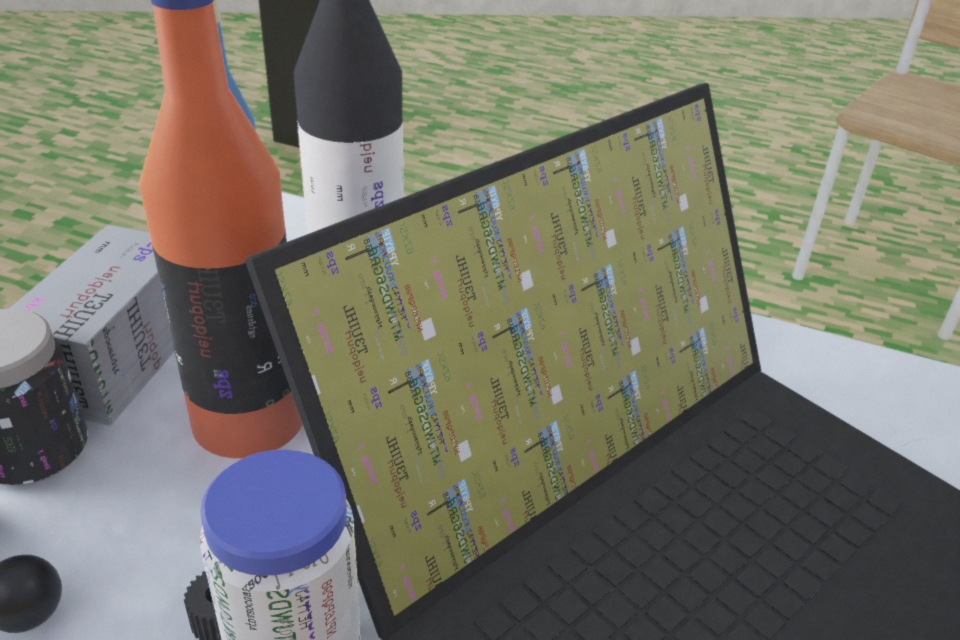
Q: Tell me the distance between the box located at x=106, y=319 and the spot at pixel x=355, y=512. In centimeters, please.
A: 23.9 centimeters
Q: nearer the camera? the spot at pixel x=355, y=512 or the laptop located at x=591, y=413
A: The spot at pixel x=355, y=512
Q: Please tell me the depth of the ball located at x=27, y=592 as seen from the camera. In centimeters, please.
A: 45.4 centimeters
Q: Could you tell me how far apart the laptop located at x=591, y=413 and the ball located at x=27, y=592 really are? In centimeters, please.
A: 32.6 centimeters
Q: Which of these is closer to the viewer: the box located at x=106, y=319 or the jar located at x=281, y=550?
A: The jar
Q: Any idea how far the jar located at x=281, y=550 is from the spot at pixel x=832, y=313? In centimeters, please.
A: 211.4 centimeters
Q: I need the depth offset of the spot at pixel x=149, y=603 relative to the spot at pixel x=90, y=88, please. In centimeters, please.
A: -263.4 centimeters
